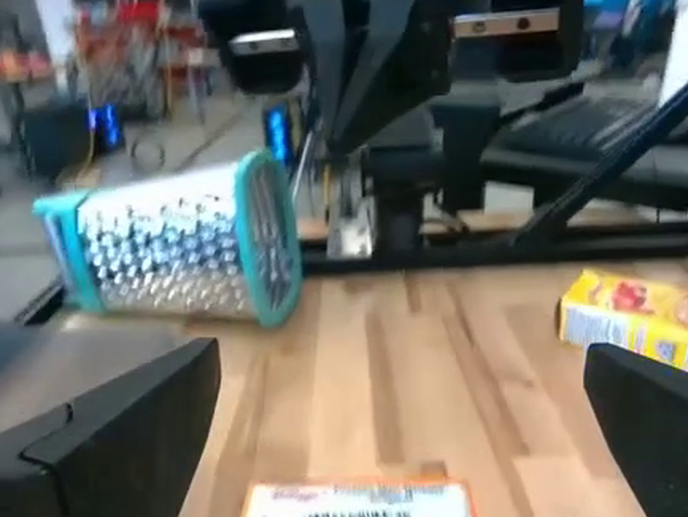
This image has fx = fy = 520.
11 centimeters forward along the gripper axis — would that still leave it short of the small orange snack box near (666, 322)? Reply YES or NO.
YES
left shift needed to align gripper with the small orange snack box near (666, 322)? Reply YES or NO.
NO
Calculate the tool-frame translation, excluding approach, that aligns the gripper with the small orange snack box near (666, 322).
right: 22.5 centimeters, then down: 11.5 centimeters
